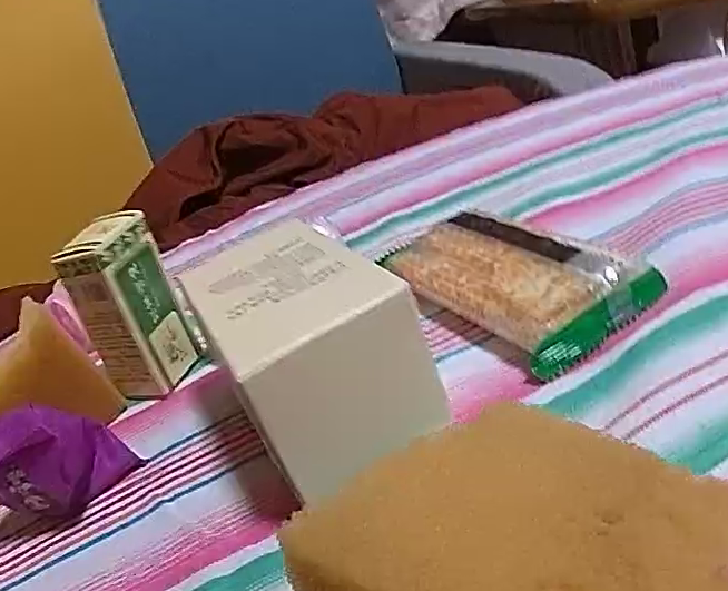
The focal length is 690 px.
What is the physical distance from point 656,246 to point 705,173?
83 mm

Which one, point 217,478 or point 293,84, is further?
point 293,84

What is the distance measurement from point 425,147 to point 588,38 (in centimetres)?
54.2

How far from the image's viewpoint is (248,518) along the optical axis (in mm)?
194

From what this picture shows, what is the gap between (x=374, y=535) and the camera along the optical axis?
9.5 centimetres

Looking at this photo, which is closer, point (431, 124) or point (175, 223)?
point (175, 223)

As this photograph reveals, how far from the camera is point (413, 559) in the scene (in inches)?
3.54

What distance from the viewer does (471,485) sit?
10.3 cm

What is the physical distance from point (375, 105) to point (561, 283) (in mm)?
506

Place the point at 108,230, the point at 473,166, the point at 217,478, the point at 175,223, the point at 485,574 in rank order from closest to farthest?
the point at 485,574 → the point at 217,478 → the point at 108,230 → the point at 473,166 → the point at 175,223

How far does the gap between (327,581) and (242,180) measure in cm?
56.6

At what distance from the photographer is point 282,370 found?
16.6cm

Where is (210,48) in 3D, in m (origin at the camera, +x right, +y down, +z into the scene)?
(-0.227, -0.346, 0.904)

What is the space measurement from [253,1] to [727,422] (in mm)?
920

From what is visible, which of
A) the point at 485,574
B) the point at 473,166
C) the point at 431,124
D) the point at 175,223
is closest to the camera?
the point at 485,574

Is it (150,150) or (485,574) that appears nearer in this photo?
(485,574)

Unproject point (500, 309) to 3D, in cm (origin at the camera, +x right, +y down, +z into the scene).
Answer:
(4.5, 0.5, 22.3)

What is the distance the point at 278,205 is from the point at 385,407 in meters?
0.285

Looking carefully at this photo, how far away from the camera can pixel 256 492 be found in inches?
8.00

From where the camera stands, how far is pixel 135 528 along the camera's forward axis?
208 millimetres

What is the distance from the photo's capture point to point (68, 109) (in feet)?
2.849

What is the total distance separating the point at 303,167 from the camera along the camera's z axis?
634mm

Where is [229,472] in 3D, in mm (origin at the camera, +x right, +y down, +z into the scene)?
(-46, 56, 218)
